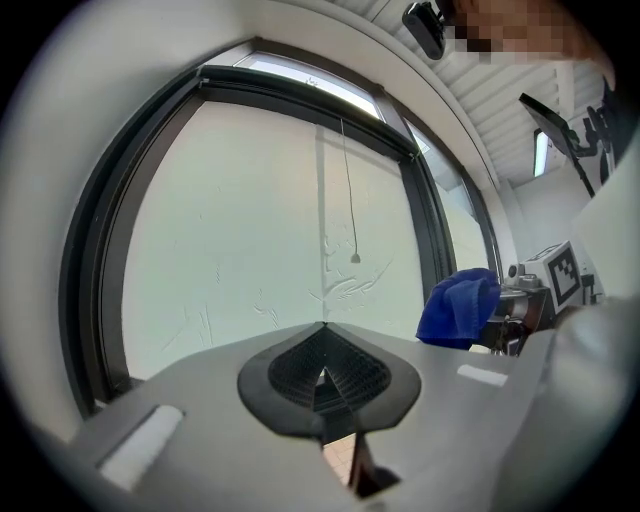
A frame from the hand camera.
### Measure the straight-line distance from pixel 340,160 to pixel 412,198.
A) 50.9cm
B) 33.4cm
B

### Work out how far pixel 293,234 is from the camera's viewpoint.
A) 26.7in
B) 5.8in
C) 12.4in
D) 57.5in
C

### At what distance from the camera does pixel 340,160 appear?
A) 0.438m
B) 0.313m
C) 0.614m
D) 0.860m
A

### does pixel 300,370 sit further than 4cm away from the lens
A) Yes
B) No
A

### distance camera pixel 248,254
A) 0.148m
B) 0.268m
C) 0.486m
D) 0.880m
B

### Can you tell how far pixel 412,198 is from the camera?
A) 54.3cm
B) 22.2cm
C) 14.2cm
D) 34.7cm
A

